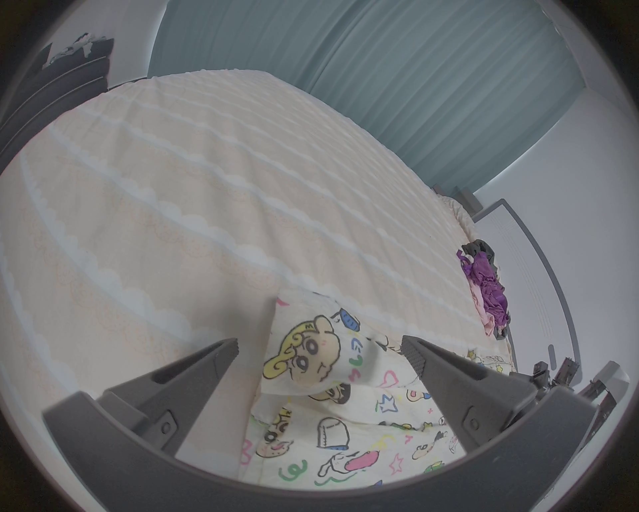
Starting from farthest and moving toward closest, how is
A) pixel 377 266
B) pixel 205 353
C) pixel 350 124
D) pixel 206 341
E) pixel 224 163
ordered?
pixel 350 124 > pixel 377 266 > pixel 224 163 > pixel 206 341 > pixel 205 353

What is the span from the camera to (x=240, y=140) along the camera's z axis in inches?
8.60

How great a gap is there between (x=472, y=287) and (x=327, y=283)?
62.2cm

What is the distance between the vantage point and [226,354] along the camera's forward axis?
75 mm

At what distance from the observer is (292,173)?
239mm

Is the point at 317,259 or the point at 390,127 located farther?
the point at 390,127

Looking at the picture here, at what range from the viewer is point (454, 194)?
4.658 ft

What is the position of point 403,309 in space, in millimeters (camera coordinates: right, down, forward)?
(117, 74, 219)

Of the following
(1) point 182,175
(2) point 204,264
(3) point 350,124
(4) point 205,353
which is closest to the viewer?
(4) point 205,353

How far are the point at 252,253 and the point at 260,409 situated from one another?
119 millimetres

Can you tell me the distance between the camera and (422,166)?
1232 mm

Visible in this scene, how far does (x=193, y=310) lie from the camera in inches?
3.89

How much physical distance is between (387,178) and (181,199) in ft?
1.818

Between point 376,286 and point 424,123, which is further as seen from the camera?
point 424,123

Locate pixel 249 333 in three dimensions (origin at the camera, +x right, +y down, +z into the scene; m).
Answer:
(-0.049, 0.055, 0.112)

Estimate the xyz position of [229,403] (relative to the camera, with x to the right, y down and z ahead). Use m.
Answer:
(-0.057, 0.093, 0.080)

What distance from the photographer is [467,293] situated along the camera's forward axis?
438 mm

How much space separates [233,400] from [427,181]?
1.795m

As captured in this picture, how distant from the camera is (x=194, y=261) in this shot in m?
0.114

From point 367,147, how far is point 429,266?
20.98 inches

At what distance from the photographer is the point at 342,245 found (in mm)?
214

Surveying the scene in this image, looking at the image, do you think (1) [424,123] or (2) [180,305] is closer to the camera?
(2) [180,305]

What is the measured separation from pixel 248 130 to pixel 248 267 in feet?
0.848
